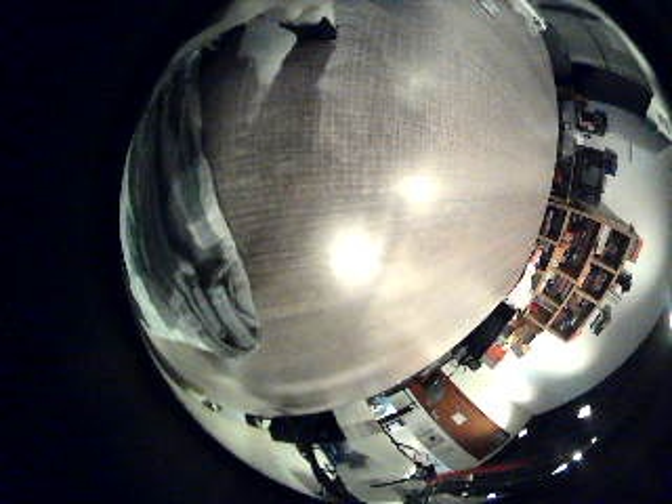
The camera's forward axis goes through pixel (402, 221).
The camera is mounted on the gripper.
Can you measure point 406,292 to point 410,232?
Answer: I get 2.1 inches.
How far away does point 347,139 sit from the point where this was shot?
Answer: I'd say 2.5 inches.
Give me the range from the camera to point 418,122.
Answer: Approximately 3.0 inches.
